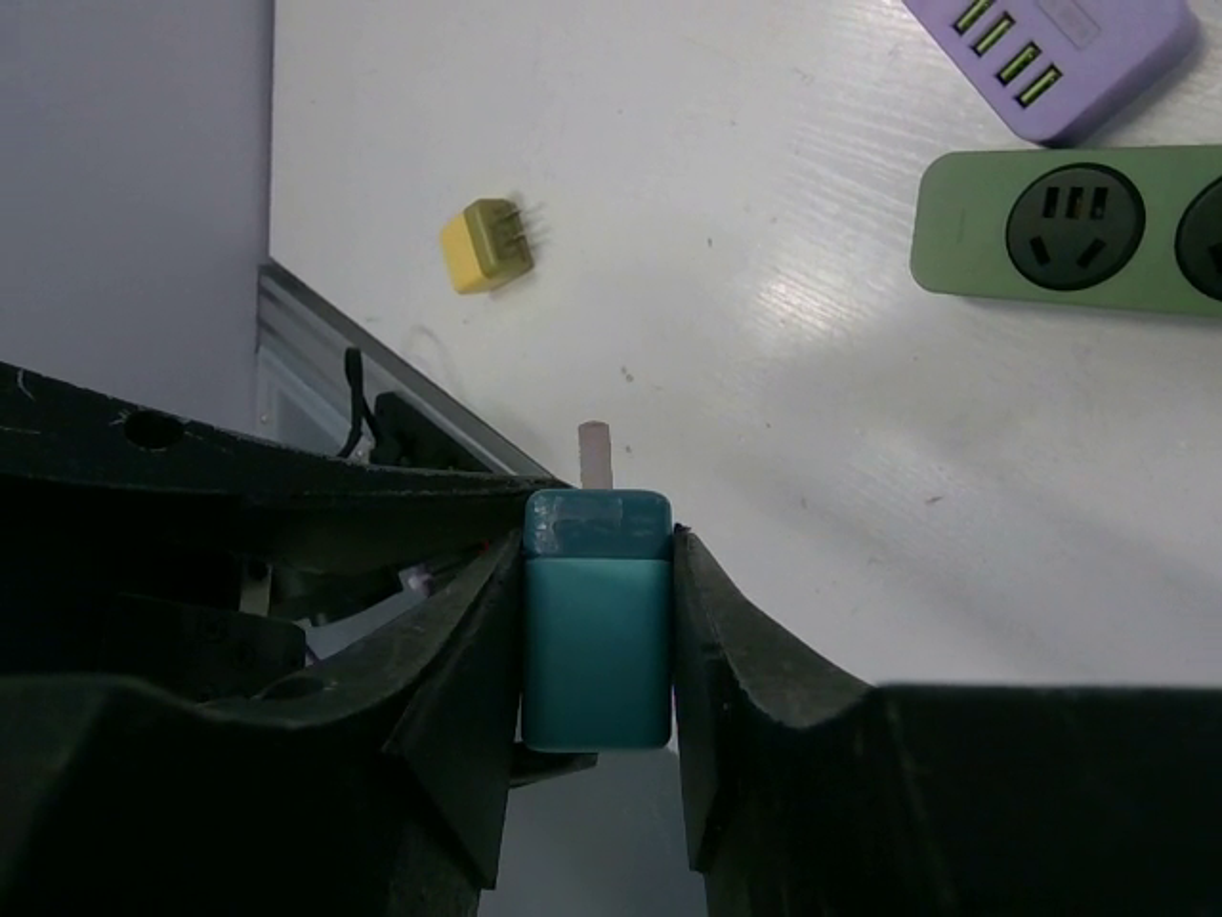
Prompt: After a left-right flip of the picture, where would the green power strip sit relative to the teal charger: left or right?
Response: left

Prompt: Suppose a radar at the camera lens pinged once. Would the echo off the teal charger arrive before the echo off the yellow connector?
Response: yes

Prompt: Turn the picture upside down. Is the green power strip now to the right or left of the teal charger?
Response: left

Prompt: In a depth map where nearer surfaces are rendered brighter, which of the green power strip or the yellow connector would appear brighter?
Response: the green power strip

